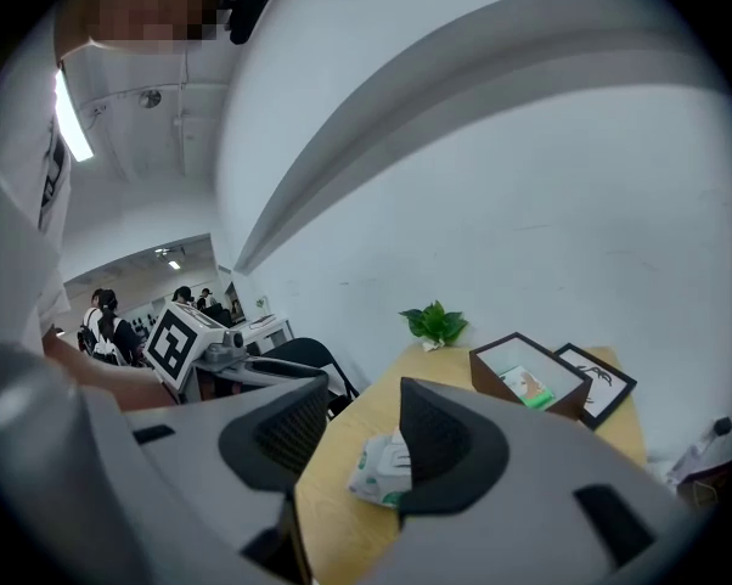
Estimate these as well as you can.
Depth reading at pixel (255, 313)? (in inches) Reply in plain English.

Looking through the camera, pixel (255, 313) is about 97.0 in away.

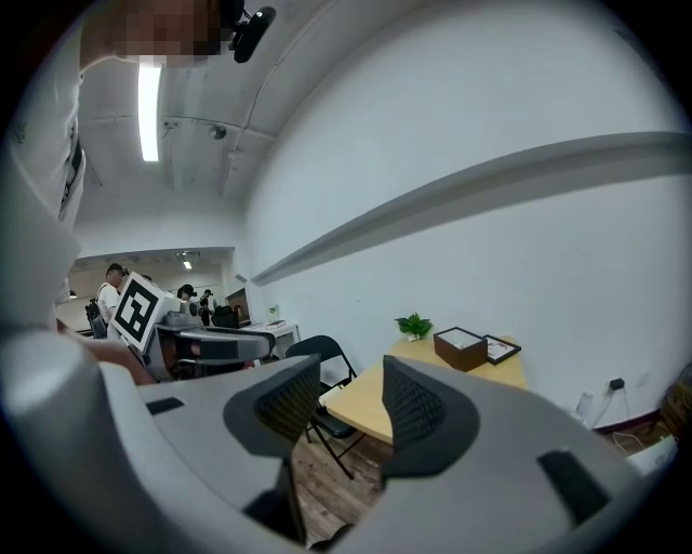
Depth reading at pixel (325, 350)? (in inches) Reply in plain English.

Looking through the camera, pixel (325, 350) is about 44.9 in away.

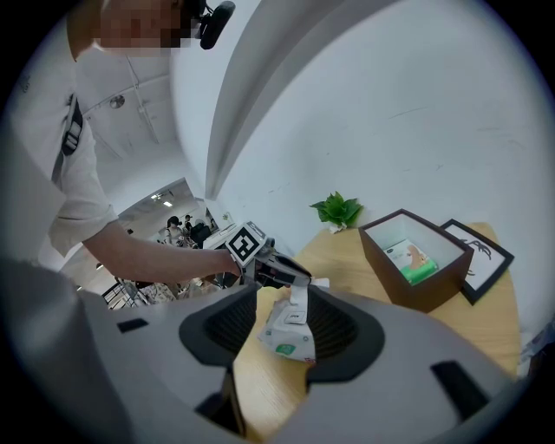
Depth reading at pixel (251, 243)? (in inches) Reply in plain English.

Looking through the camera, pixel (251, 243) is about 9.9 in away.

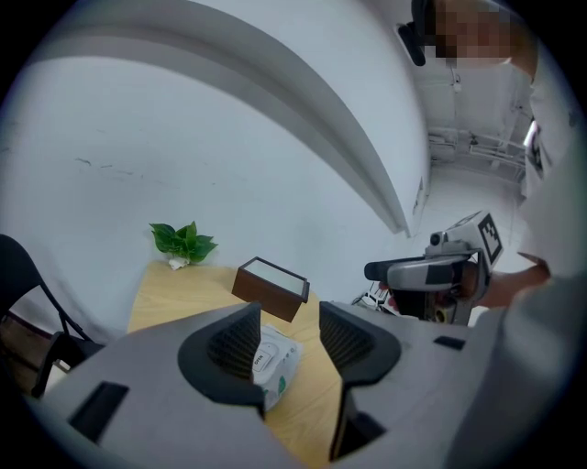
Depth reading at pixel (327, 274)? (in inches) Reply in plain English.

Looking through the camera, pixel (327, 274) is about 39.0 in away.

